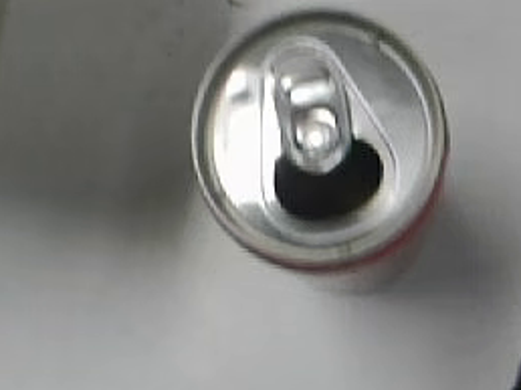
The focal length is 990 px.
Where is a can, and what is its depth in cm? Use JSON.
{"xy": [318, 136], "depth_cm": 19.8}
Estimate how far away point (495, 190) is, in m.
0.338
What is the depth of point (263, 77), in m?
0.200
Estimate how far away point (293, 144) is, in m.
0.198
